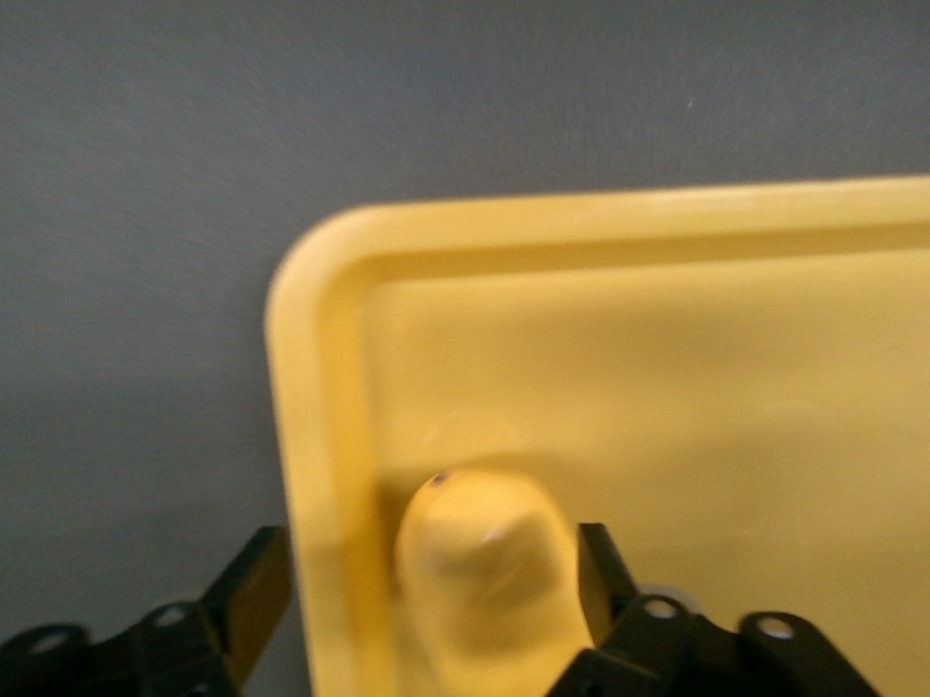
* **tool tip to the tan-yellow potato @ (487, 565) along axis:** 1.5 cm.
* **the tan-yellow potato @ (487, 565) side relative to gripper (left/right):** Right.
